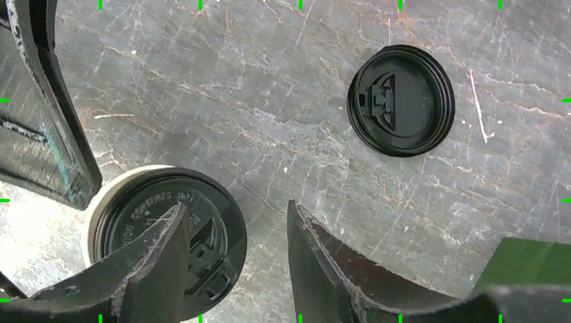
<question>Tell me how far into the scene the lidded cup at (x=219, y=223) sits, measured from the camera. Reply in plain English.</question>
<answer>About 9.6 in from the camera.</answer>
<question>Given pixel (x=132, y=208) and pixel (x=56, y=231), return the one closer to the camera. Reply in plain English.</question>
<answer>That's pixel (x=132, y=208).</answer>
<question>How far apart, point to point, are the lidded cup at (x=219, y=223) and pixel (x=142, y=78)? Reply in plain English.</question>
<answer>My estimate is 7.1 in.</answer>
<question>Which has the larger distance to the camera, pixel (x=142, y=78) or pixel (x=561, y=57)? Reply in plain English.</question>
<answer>It's pixel (x=561, y=57).</answer>
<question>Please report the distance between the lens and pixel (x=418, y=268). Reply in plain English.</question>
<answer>Estimated at 15.0 in.</answer>
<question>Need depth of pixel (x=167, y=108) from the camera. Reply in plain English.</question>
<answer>14.2 in or so.</answer>
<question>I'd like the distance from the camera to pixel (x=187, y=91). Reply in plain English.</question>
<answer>Roughly 14.3 in from the viewpoint.</answer>
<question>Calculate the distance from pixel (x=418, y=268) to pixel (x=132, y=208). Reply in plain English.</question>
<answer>Best guess: 10.3 in.</answer>
